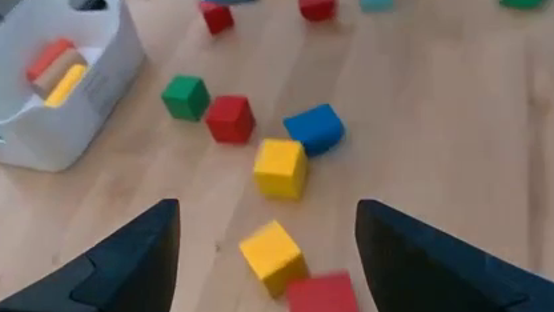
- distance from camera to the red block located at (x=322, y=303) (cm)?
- 25.2 cm
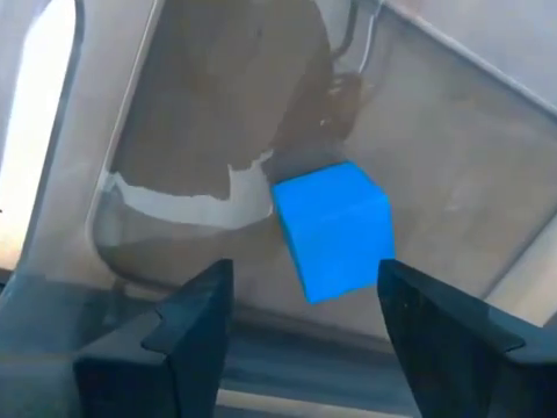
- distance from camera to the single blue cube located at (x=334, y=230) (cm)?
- 11.2 cm
